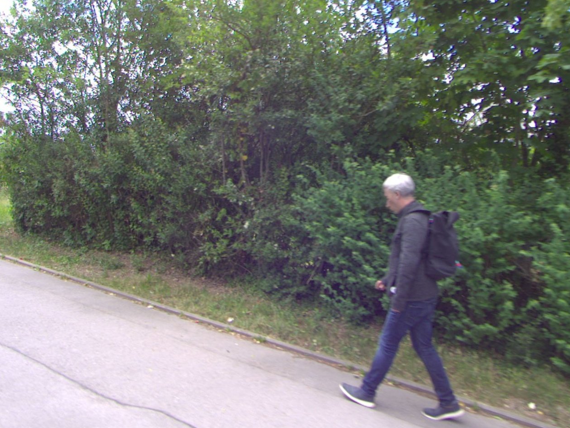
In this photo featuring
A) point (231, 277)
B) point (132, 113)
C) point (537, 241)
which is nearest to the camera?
point (537, 241)

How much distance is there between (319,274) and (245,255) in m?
1.34

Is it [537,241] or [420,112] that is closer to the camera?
[537,241]

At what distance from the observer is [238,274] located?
6.90m

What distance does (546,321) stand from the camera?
182 inches

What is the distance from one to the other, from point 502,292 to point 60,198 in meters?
7.48

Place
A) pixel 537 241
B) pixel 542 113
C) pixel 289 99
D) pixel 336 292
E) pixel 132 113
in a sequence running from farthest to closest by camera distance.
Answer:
pixel 132 113, pixel 336 292, pixel 289 99, pixel 537 241, pixel 542 113

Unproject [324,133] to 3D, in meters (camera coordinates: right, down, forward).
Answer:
(0.49, -0.95, 5.58)

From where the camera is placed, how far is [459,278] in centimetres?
329

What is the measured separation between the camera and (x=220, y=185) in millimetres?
7045

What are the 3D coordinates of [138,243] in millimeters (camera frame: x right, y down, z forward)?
(-2652, 512, 8004)

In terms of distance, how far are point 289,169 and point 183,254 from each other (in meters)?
2.09

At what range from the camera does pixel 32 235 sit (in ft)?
30.2

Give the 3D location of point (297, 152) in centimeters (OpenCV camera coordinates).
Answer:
(20, -98, 741)

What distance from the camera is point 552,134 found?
6.65 m

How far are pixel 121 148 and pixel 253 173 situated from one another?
262 centimetres

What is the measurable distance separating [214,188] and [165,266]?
1510mm

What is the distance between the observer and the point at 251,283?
21.5 ft

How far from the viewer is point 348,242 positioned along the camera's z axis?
5.09 metres

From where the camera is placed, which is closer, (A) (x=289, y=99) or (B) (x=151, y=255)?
(A) (x=289, y=99)

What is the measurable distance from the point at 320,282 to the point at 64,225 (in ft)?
19.1

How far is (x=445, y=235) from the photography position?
10.9 ft
